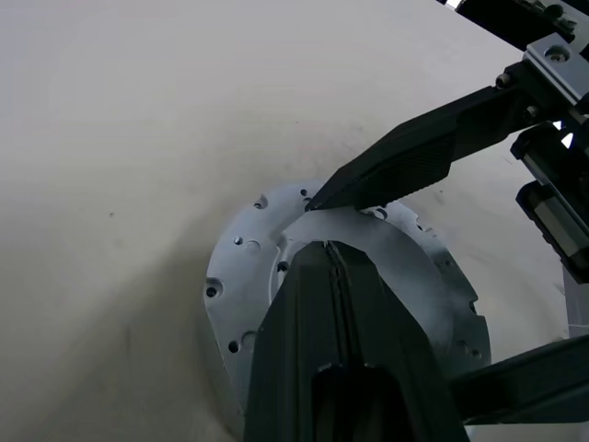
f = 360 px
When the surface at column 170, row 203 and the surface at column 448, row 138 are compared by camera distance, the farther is the surface at column 170, row 203.
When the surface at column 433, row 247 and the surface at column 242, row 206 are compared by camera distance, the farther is the surface at column 242, row 206.
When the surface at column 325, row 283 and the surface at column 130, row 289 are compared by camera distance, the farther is the surface at column 130, row 289.
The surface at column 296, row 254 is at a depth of 8.5 centimetres.
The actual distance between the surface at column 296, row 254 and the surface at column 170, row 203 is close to 7.7 centimetres.
